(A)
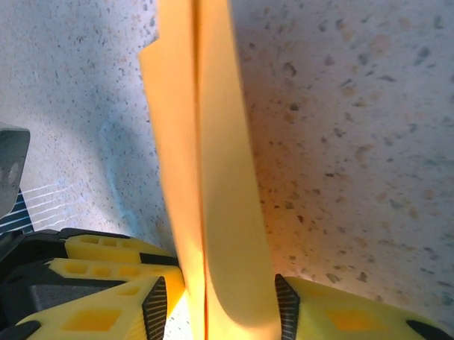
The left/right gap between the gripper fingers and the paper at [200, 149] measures 0.007 metres left.
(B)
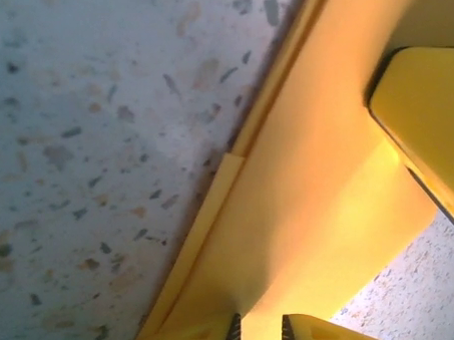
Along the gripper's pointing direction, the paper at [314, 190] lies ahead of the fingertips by 0.012 metres.
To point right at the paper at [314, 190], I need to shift 0.012 metres right and 0.032 metres up.
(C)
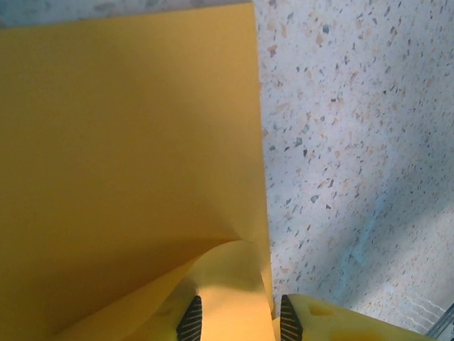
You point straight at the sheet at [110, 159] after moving 0.025 metres left and 0.050 metres up.
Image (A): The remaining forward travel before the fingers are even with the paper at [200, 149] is 0.034 metres.
